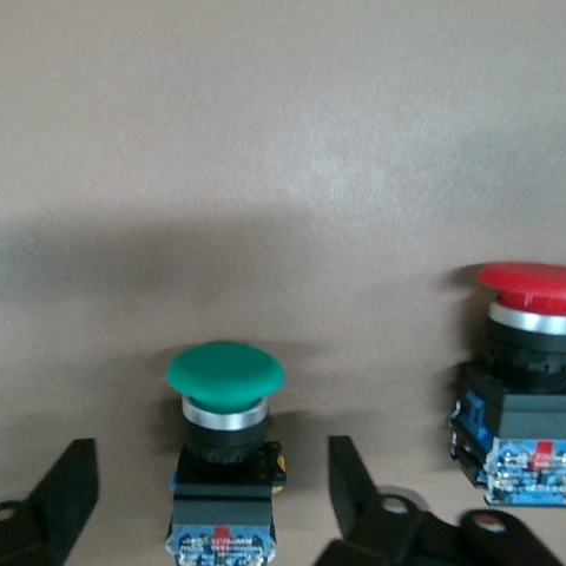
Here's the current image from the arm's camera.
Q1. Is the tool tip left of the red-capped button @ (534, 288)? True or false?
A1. True

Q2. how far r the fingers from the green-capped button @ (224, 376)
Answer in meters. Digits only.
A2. 0.038

